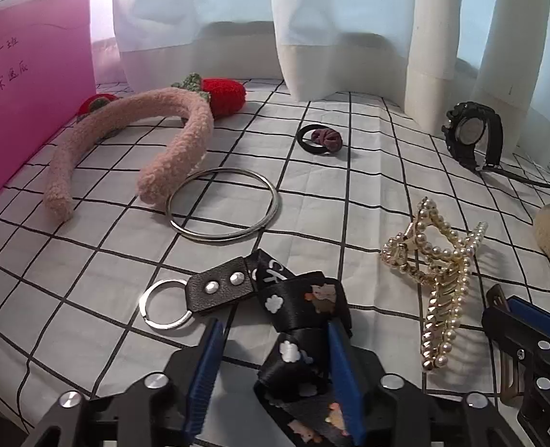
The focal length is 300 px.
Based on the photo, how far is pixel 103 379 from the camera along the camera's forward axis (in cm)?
10.2

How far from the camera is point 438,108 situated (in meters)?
0.271

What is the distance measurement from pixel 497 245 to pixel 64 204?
0.313m

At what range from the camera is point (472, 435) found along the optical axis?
4.7 centimetres

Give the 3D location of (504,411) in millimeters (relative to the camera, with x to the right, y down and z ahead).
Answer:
(118, 91, 92)

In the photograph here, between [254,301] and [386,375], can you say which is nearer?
[386,375]

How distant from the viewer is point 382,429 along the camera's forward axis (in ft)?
0.188

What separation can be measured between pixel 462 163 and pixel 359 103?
144 mm

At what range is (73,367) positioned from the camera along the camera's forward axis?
10.3 centimetres

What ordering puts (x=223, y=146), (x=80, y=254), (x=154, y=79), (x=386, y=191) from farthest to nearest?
(x=154, y=79) → (x=223, y=146) → (x=386, y=191) → (x=80, y=254)

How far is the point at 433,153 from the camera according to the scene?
26.3 cm

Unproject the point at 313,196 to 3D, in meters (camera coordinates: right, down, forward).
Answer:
(0.026, -0.019, 0.198)

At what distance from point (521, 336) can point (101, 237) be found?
243 millimetres

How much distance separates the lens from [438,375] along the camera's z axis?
111mm

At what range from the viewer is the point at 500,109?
26.0cm

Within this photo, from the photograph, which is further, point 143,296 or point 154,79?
point 154,79

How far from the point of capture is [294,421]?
9.3cm

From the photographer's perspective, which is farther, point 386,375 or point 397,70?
point 397,70

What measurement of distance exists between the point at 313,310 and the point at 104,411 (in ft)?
0.276

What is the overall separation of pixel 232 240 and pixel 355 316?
80mm

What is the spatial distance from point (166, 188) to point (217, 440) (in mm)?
146

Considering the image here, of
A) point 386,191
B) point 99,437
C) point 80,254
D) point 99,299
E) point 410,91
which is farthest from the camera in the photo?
point 410,91

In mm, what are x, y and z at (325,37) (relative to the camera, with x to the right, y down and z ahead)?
(58, -219, 293)
